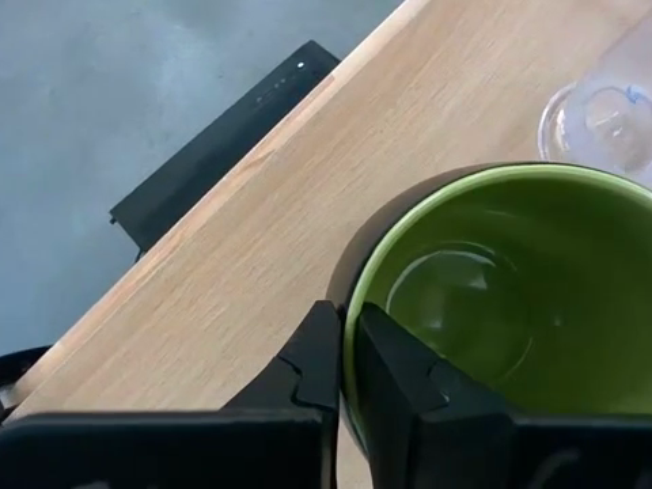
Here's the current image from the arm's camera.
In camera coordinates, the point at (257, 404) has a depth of 0.060 metres.
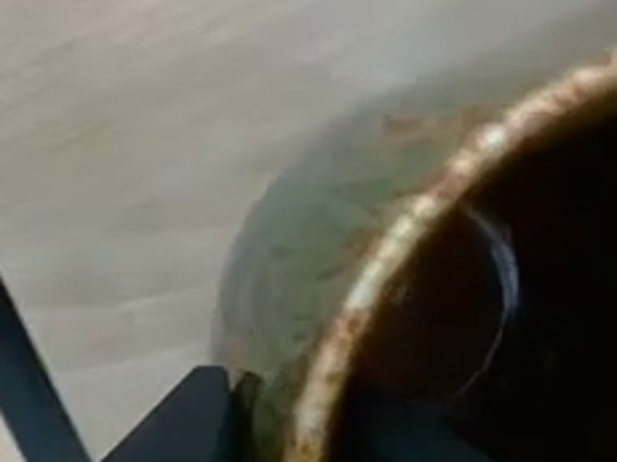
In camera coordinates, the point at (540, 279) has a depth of 0.170 metres.
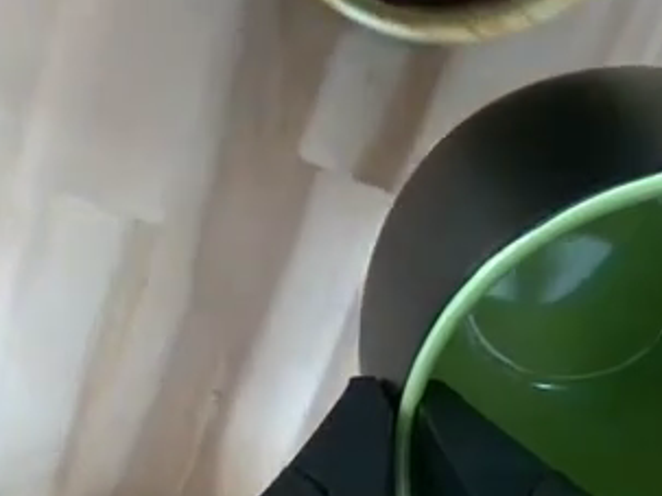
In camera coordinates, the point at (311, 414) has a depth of 0.325 metres.
